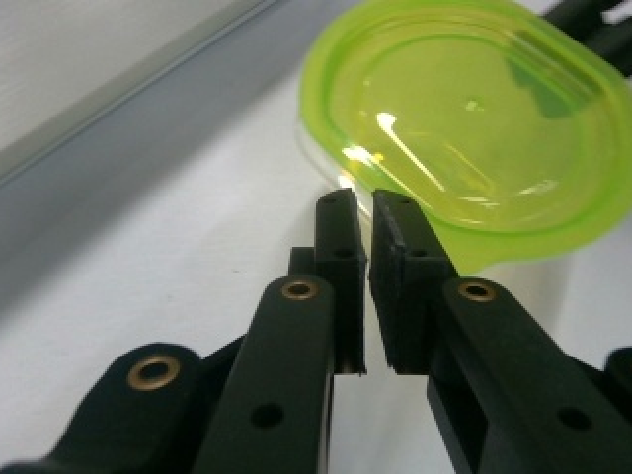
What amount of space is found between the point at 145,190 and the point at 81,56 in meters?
0.067

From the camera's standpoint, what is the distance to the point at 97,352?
0.137 meters

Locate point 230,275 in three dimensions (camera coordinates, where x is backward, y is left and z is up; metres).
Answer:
(-0.156, 0.031, -0.014)

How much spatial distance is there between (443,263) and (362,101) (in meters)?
0.086

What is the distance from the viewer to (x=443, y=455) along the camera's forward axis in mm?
134

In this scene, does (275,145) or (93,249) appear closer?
(93,249)

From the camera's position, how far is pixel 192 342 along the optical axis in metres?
0.142

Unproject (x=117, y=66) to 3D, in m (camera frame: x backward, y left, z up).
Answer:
(-0.181, 0.082, 0.071)

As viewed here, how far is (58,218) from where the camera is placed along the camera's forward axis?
15.8cm

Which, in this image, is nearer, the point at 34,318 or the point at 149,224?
the point at 34,318

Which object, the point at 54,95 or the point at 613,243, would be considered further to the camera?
the point at 613,243

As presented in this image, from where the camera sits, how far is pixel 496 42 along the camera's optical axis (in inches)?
5.94

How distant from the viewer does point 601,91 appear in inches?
5.36

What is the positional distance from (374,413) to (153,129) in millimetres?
144

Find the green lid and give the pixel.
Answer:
(476,127)

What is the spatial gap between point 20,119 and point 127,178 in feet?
0.135

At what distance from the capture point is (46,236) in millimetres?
154

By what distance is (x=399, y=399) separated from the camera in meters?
0.142
